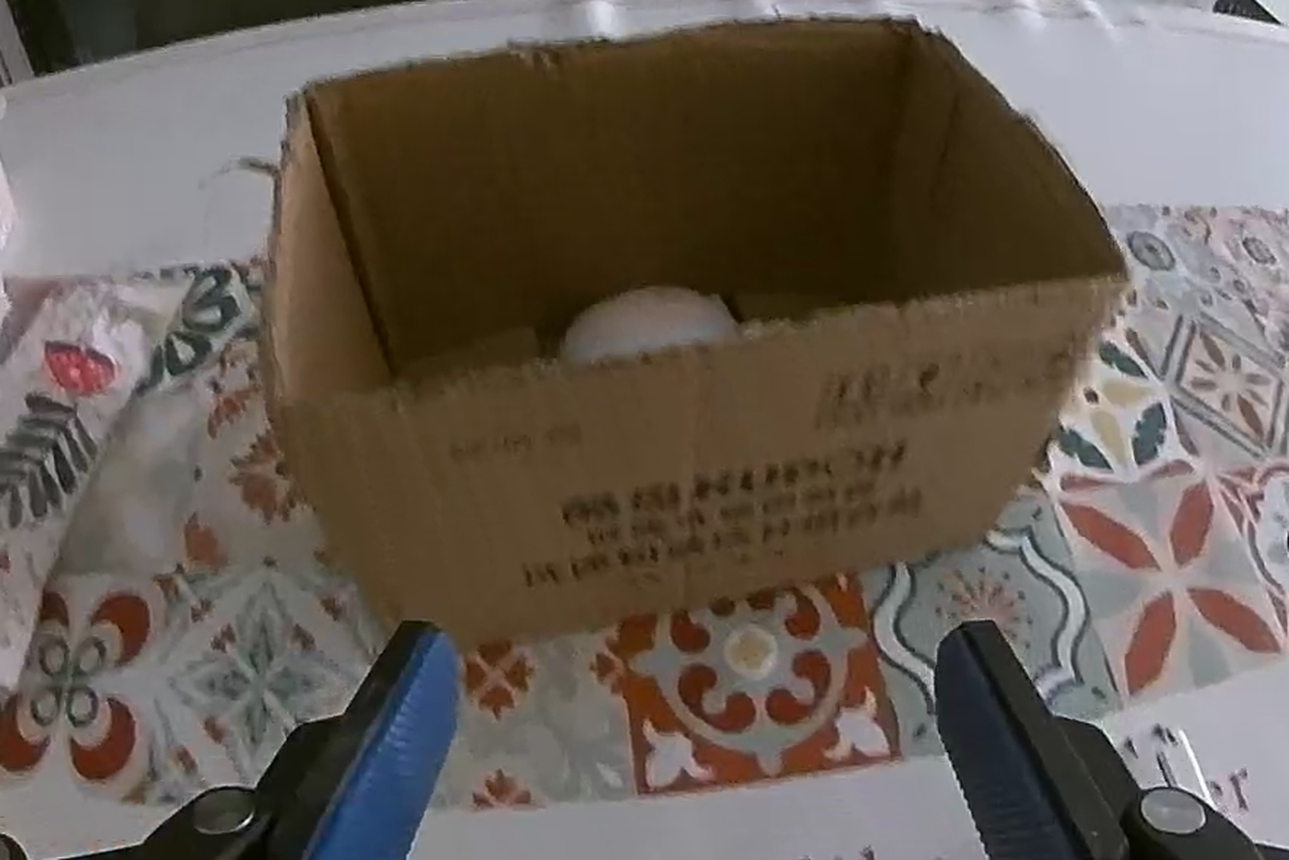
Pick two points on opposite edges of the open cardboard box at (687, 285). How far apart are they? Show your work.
Actual size ≈ 20.1 cm
Edges: (645, 38), (742, 597)
Size in the image = √((742 − 645)² + (597 − 38)²) = 567 px
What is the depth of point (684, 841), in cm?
27.1
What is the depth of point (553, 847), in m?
0.268
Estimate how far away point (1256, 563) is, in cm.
34.0
